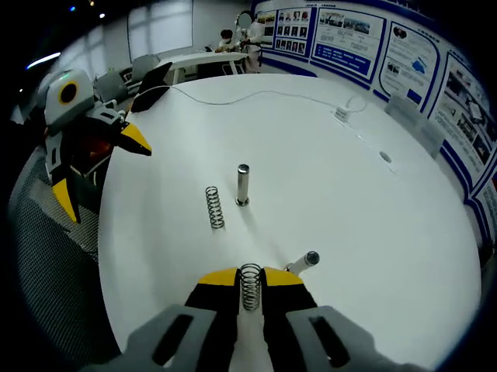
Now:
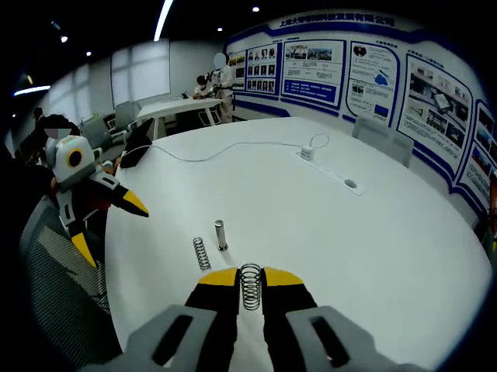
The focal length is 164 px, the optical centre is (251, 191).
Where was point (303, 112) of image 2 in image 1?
[333, 78]
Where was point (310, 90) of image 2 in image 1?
[342, 58]
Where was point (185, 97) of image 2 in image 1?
[209, 50]
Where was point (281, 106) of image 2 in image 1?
[310, 69]
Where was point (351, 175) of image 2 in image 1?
[385, 148]
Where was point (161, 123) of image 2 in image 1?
[181, 74]
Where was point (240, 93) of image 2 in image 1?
[267, 51]
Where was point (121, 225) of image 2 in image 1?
[123, 171]
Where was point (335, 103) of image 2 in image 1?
[367, 76]
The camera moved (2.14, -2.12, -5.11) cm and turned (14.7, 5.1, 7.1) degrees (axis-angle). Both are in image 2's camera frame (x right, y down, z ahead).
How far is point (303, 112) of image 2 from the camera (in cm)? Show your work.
Same point in image 1: (333, 78)
Lens distortion: too large to triangulate
Estimated depth ≈ 236.8 cm
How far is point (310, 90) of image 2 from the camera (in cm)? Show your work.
Same point in image 1: (342, 58)
Lens distortion: too large to triangulate
Estimated depth ≈ 203.9 cm
